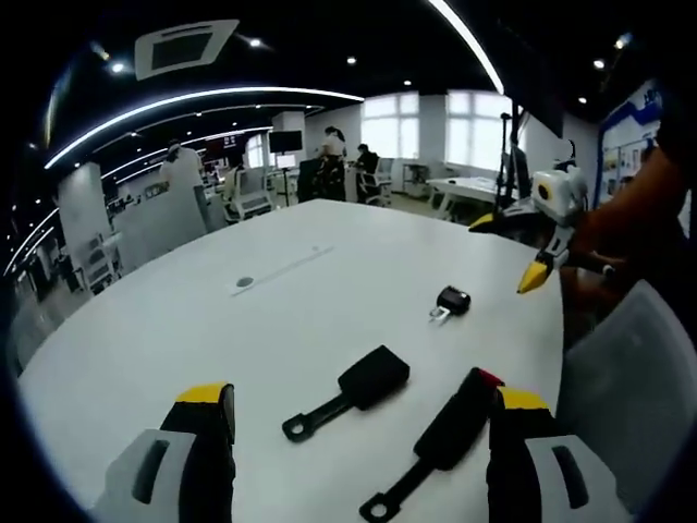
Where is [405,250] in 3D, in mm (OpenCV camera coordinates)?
(121, -71, 581)

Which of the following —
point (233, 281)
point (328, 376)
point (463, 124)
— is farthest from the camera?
point (463, 124)

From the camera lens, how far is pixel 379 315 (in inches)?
14.57

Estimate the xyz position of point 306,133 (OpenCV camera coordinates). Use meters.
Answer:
(-1.573, -4.348, 5.850)

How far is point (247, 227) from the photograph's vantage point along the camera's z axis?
84.3cm

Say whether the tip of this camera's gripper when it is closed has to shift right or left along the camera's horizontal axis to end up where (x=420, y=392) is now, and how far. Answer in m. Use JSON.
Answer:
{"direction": "right", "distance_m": 0.070}

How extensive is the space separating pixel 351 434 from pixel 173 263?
0.758 metres

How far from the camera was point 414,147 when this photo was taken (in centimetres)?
421.8

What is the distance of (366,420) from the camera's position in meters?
0.217

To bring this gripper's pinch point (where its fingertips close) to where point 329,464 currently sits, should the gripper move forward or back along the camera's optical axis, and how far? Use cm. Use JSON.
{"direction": "forward", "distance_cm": 5.6}

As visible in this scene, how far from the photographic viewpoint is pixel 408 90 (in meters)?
3.651

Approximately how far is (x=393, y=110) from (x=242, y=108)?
3.595 metres

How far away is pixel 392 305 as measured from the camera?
390mm

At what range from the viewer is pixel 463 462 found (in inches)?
6.25

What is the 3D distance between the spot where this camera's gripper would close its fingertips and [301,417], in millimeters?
150

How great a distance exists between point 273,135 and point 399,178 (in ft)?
9.189

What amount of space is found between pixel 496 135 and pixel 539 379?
14.998 feet

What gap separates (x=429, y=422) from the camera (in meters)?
0.208

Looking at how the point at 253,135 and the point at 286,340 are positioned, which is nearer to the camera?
the point at 286,340

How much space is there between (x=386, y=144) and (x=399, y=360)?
17.553ft

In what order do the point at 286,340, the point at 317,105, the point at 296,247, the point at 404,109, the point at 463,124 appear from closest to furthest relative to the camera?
the point at 286,340 < the point at 296,247 < the point at 463,124 < the point at 404,109 < the point at 317,105

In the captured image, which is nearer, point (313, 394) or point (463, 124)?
point (313, 394)

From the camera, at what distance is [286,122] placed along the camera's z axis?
5.028 m

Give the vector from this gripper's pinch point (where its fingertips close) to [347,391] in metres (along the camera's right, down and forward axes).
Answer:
(-0.016, 0.069, 0.120)

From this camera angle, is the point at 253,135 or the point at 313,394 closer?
the point at 313,394

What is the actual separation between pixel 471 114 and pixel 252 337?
4.882 metres

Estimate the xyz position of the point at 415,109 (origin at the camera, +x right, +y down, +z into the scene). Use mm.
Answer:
(1191, -3534, 3799)
